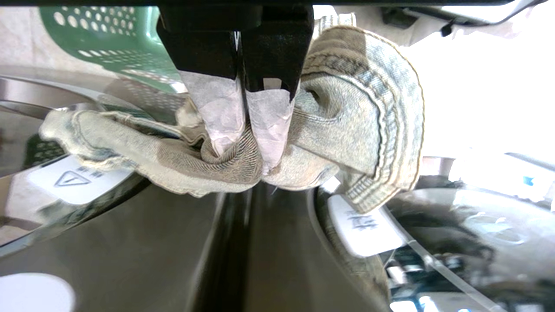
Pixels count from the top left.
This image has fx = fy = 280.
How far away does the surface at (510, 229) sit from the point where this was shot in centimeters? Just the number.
33.1

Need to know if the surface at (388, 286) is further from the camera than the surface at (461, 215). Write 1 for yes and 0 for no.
0

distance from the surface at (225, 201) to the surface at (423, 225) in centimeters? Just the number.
23.5

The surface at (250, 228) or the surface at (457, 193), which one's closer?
surface at (250, 228)

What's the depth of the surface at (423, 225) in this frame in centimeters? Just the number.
33.4

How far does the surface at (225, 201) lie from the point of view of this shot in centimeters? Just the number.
31.5

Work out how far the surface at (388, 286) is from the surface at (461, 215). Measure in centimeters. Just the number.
20.9

